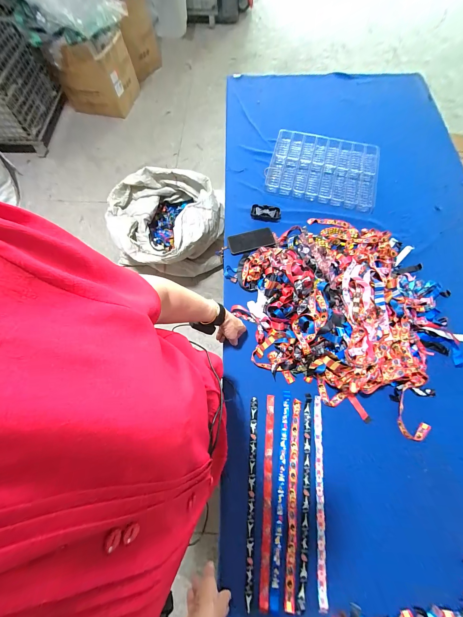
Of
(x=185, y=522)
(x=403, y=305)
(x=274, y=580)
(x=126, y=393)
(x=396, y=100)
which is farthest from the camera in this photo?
(x=396, y=100)

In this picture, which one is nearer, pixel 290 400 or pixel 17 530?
pixel 17 530

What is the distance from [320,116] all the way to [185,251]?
3.730 ft

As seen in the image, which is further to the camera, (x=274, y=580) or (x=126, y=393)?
(x=274, y=580)

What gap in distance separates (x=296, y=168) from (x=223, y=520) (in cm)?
122.4

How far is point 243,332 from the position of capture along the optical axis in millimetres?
730

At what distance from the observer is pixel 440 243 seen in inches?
32.38

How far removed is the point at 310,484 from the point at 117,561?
0.595 m

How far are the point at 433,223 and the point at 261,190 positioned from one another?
25.75 inches

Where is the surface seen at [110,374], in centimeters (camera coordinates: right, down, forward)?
(-9.6, 5.3, 18.1)

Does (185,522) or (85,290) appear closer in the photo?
(85,290)

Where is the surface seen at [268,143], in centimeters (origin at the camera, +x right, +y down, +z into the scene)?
(16.4, -72.2, 100.2)

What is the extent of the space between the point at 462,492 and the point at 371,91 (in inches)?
67.87

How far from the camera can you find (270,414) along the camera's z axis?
0.658 m

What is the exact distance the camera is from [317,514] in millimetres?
577

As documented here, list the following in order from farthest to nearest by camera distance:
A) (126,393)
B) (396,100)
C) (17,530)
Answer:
1. (396,100)
2. (126,393)
3. (17,530)

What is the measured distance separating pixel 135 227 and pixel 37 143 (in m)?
1.563

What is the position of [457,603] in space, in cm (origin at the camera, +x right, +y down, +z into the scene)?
(51.1, 66.7, 51.8)

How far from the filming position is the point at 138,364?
0.204 m

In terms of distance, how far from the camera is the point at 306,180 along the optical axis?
3.089 feet

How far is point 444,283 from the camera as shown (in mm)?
779

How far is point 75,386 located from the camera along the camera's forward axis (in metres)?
0.159

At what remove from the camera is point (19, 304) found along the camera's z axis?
0.524ft
